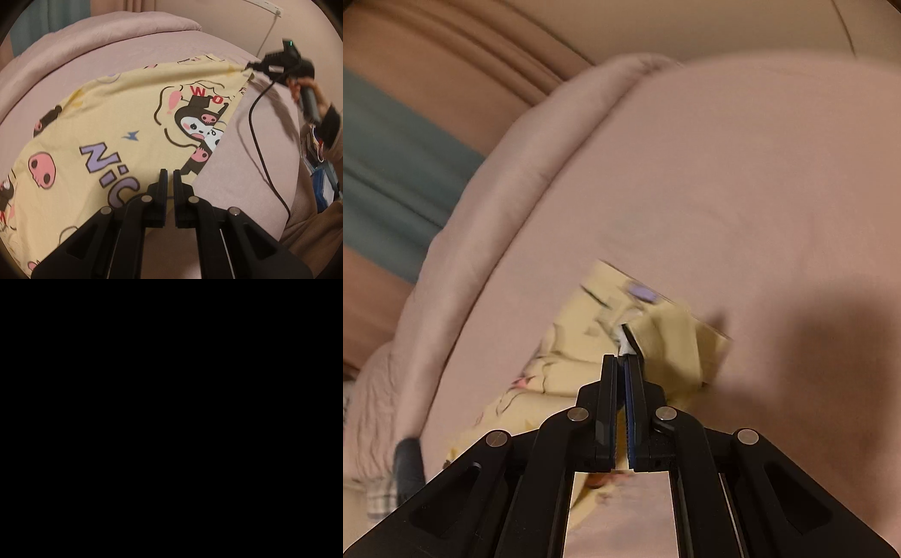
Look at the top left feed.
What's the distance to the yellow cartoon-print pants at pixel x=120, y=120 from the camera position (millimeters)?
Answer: 155 mm
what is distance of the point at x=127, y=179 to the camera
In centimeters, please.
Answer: 12.4 cm
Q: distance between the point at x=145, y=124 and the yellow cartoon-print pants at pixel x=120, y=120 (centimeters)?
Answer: 3.3 cm
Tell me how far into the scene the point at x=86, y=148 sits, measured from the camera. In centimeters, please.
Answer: 13.0 cm
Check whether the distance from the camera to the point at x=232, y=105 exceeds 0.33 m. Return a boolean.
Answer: false
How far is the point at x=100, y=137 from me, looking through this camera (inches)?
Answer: 5.4 in
